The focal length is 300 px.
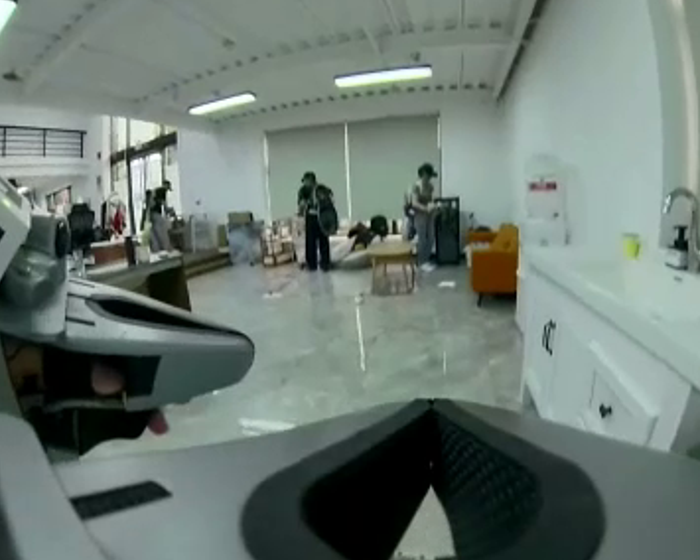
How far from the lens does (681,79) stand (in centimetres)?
51.4

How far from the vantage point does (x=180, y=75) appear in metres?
3.37

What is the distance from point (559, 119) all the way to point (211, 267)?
546.9 centimetres

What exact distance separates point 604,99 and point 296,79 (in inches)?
149.98

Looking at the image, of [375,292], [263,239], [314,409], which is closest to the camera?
[314,409]

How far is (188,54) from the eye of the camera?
2.84m

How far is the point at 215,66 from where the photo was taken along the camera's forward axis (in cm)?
324.5

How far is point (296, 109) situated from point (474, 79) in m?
2.87

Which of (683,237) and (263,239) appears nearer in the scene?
(683,237)

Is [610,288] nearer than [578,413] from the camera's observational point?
Yes

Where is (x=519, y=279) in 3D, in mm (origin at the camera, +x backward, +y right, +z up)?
(-1977, 1254, -9)

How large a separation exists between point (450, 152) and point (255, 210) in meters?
3.44

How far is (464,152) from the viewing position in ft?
13.15

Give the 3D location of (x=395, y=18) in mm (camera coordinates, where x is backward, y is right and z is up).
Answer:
(-2309, 294, 2569)

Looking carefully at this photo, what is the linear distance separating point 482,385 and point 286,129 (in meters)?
4.81

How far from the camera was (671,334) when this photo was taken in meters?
0.28

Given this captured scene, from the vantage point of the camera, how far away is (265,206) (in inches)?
202.98

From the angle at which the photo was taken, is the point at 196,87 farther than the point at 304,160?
No

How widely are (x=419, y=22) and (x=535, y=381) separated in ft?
10.89

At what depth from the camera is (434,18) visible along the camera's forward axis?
7.336 ft

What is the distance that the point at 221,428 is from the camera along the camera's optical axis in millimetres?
1456

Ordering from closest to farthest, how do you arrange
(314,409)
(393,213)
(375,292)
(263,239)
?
(314,409)
(375,292)
(393,213)
(263,239)

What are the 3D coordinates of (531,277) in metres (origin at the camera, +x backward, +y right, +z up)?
(-1.060, 0.731, 0.002)
